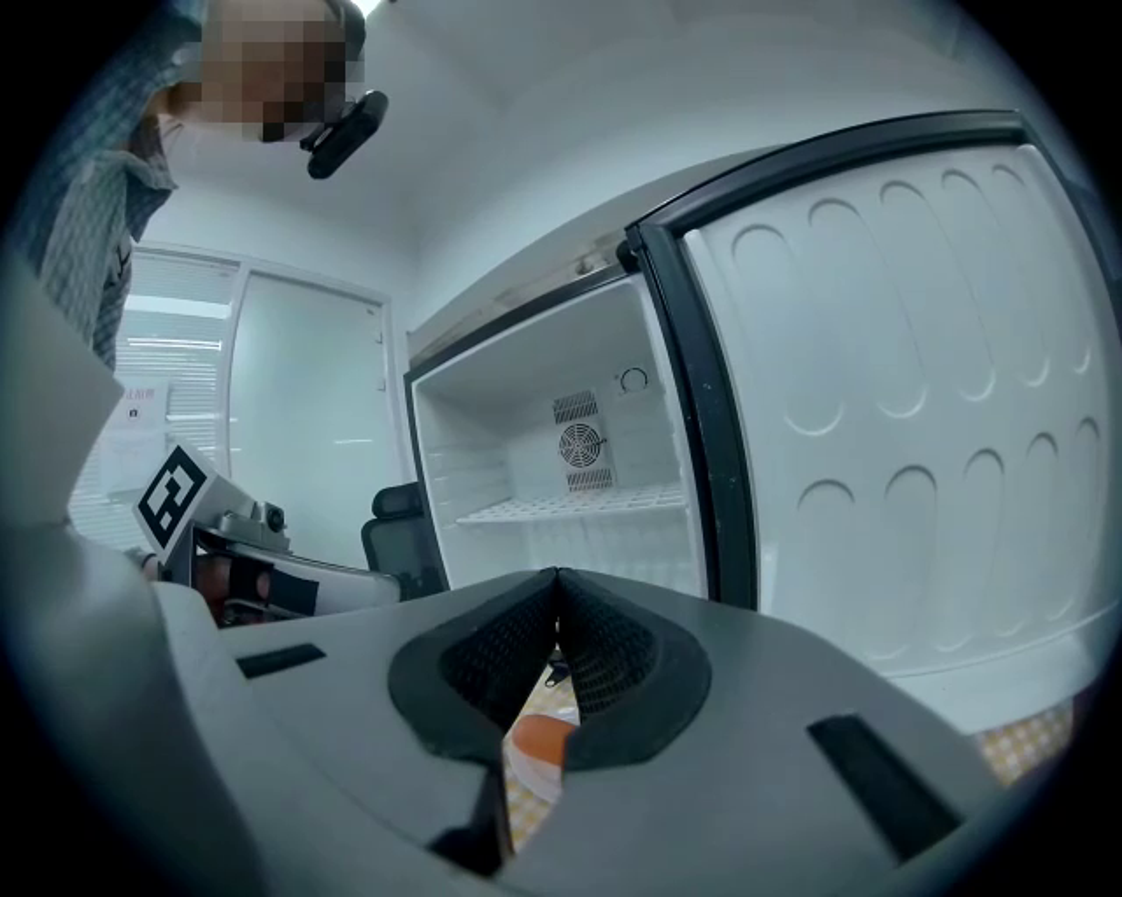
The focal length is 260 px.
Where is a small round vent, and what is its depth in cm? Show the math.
Position in the image: (582, 444)
Opposite edges: (573, 466), (587, 425)
Span in the image = √((587 − 573)² + (466 − 425)²) = 43 px
Real span ≈ 8.2 cm
Distance = focal length × real span / span in the image = 260 × 8.2 / 43 = 49.6 cm
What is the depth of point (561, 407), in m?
0.51
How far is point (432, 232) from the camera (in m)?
1.56
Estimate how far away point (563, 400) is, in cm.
50.8
